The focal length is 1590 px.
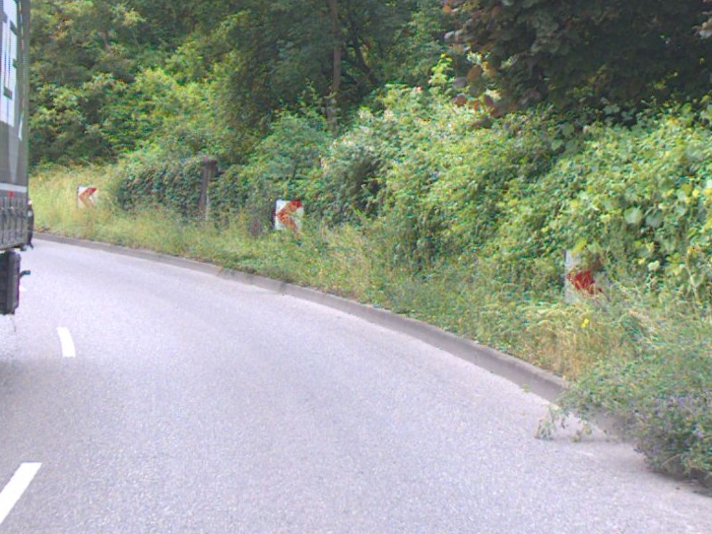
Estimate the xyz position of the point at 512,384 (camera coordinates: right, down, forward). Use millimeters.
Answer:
(1300, 932, 13180)

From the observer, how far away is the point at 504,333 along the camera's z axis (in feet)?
49.1

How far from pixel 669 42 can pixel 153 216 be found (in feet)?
66.9

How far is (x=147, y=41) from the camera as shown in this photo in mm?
50342

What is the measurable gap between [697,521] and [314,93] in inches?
932

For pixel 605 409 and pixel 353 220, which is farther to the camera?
pixel 353 220

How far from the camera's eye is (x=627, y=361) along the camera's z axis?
403 inches

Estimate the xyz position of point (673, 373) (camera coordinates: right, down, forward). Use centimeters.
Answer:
(184, 59, 917)

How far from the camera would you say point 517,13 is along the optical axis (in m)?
15.8

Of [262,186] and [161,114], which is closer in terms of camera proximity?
[262,186]

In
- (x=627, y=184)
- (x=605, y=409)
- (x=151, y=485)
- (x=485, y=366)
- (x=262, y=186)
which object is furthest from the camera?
(x=262, y=186)

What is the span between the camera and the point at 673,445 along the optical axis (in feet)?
29.5

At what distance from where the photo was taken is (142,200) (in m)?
37.6

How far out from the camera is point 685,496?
844 cm

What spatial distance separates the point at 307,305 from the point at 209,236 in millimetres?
8596

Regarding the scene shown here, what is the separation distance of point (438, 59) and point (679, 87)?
11386 mm

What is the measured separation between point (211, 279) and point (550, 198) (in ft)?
40.7

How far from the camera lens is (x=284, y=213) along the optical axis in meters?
27.7

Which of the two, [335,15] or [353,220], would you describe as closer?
[353,220]

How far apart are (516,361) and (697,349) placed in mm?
4892

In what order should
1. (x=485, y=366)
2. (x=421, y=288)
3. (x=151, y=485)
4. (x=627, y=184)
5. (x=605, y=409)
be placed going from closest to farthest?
(x=151, y=485) → (x=605, y=409) → (x=627, y=184) → (x=485, y=366) → (x=421, y=288)

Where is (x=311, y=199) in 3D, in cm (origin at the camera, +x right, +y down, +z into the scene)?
(-76, -113, 2766)

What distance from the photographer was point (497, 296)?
52.7 ft
